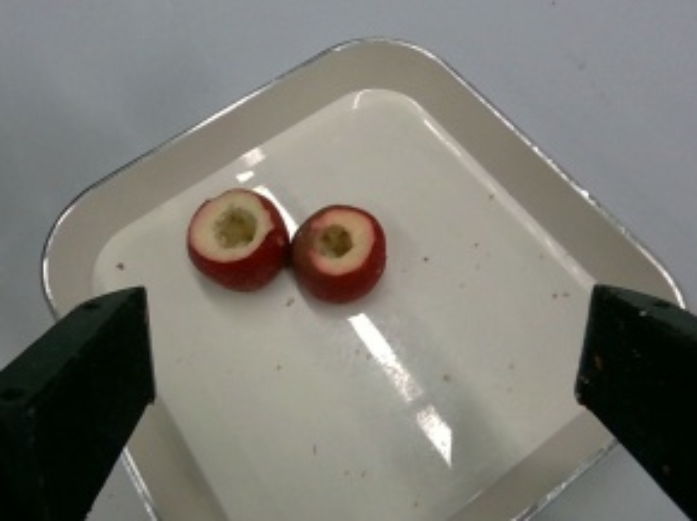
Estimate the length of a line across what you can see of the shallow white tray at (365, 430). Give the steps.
Actual span ≈ 15.0 cm
Edges: (130, 459), (587, 198)
Span in the image = √((587 - 130)² + (459 - 198)²) = 526 px
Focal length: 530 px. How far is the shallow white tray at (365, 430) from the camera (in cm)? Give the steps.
Distance = focal length × actual span / span in the image = 530 × 15.0 / 526 = 15.1 cm
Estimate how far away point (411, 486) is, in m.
0.14
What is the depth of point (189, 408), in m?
0.16
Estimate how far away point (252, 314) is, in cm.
16.6
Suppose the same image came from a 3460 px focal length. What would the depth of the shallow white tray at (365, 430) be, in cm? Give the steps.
Distance = focal length × actual span / span in the image = 3460 × 15.0 / 526 = 98.7 cm
